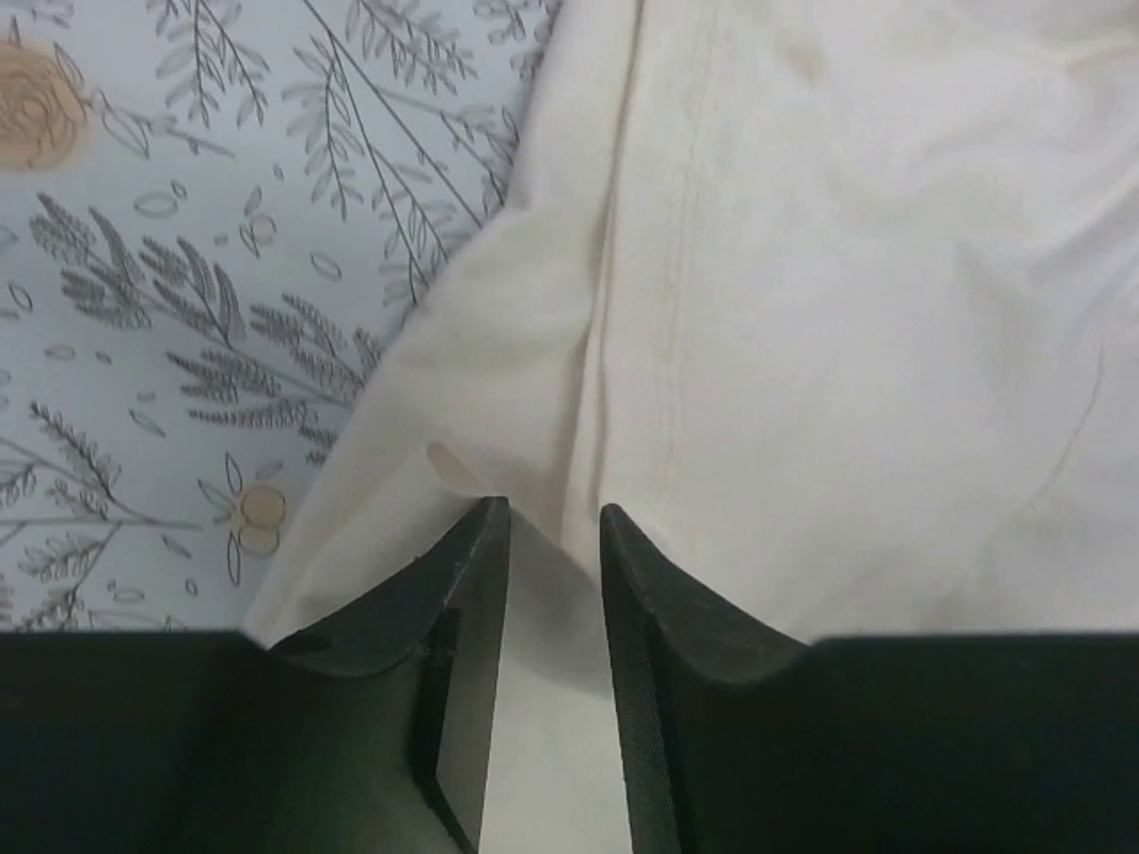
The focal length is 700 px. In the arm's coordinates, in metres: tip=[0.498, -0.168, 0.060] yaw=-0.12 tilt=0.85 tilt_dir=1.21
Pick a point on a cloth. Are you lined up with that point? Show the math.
Cloth: at (792, 301)
Where the gripper would land if lowered vertically: (519, 496)
Gap right in the image: about 0.074 m
Gap up in the image: about 0.051 m
Image right, in the arm's axes = (cos(yaw), sin(yaw)) = (cos(-0.12), sin(-0.12)) = (0.993, -0.120)
Image up, in the arm's axes = (-sin(yaw), cos(yaw)) = (0.120, 0.993)
Move = gap right * image right + gap up * image up = 0.074 * (0.993, -0.120) + 0.051 * (0.120, 0.993) = (0.080, 0.042) m
Target = tip + move = (0.498, -0.168) + (0.080, 0.042) = (0.578, -0.126) m
Distance to move = sqrt(0.080^2 + 0.042^2) = 0.090 m
Lined up (within 0.02 m)? 0.090 >= 0.02, so no
